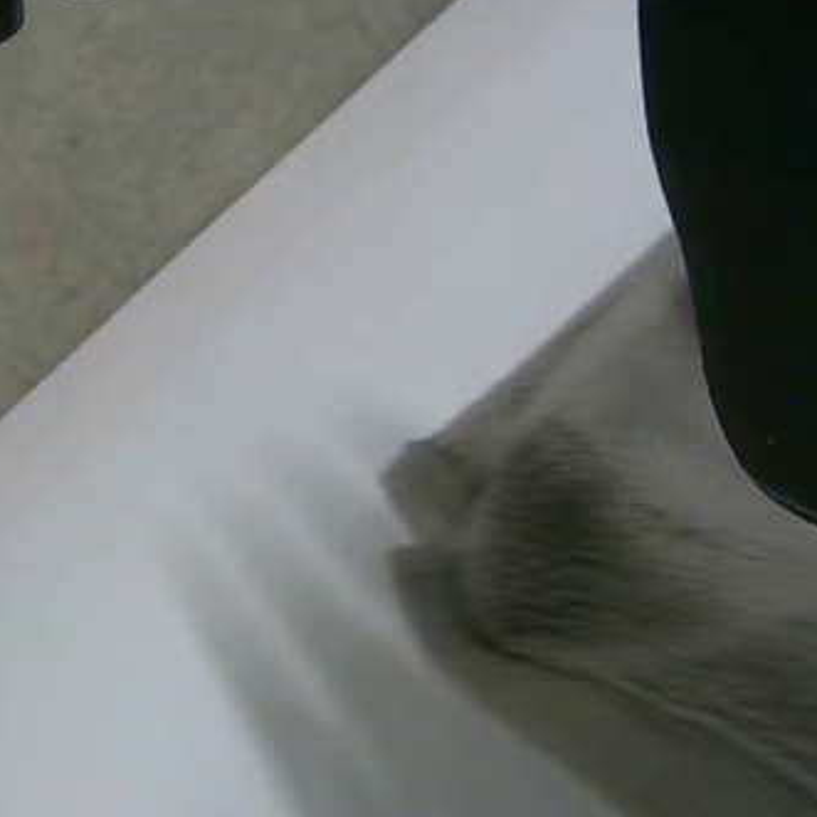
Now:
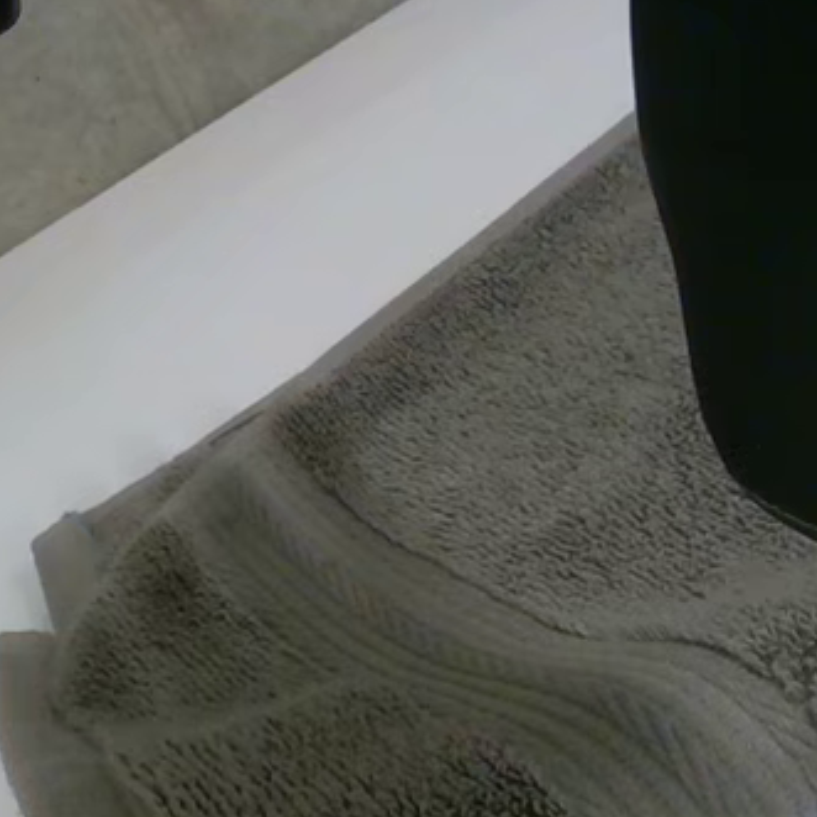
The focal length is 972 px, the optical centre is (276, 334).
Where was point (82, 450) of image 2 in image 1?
[392, 380]
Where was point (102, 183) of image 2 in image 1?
[313, 120]
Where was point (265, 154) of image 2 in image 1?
[491, 54]
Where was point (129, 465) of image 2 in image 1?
[453, 387]
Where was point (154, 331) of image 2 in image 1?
[430, 251]
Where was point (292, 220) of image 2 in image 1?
[552, 113]
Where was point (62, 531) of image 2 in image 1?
[409, 462]
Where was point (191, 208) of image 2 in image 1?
[425, 124]
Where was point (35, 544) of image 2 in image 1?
[379, 479]
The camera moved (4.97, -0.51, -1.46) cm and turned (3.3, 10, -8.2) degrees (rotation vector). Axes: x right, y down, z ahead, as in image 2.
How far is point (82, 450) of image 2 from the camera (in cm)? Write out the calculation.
In image 1: (392, 380)
Lens distortion: small
Corrected for the turn = (392, 380) rotated by (-3.3, -10, 8.2) degrees = (211, 440)
Parallax in x = 211 - 82 = 129 px
Pixels from centre = 211 - 276 = -65 px
Depth = (focal length * move right - pixels from centre * move ahead) / parallax = (972 * 4.97 - (-65) * (-1.46)) / 129 = (4830.84 - 94.9) / 129 = 4735.94 / 129 = 36.7 cm
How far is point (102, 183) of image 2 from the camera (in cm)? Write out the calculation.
In image 1: (313, 120)
Lens distortion: small
Corrected for the turn = (313, 120) rotated by (-3.3, -10, 8.2) degrees = (170, 172)
Parallax in x = 170 - 102 = 68 px
Pixels from centre = 170 - 276 = -106 px
Depth = (focal length * move right - pixels from centre * move ahead) / parallax = (972 * 4.97 - (-106) * (-1.46)) / 68 = (4830.84 - 154.76) / 68 = 4676.08 / 68 = 68.8 cm
